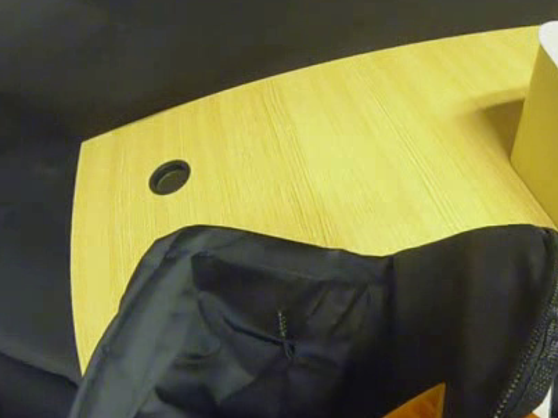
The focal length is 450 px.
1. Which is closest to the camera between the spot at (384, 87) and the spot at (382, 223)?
spot at (382, 223)
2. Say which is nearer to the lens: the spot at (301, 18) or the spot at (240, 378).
spot at (240, 378)
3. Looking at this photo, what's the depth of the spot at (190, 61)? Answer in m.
0.568
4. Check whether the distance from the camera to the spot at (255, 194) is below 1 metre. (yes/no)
Yes.
